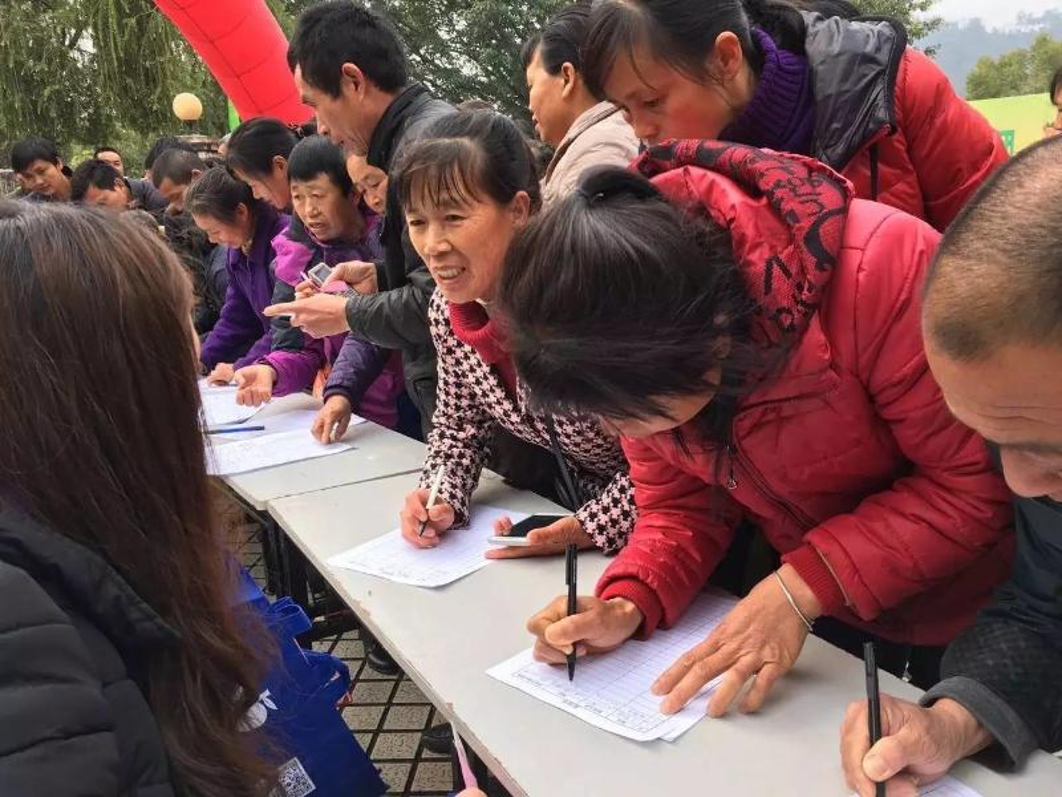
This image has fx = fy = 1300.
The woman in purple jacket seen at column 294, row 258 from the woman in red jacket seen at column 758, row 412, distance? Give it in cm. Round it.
The distance is about 147 centimeters.
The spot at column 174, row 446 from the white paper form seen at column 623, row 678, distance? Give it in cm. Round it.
The distance is about 51 centimeters.
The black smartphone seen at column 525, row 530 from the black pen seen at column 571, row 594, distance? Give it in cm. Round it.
The distance is about 34 centimeters.
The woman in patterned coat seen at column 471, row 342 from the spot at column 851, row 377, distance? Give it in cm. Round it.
The distance is about 59 centimeters.
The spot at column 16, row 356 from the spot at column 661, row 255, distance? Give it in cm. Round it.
The distance is about 58 centimeters.
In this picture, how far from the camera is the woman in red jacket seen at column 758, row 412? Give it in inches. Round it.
About 52 inches.
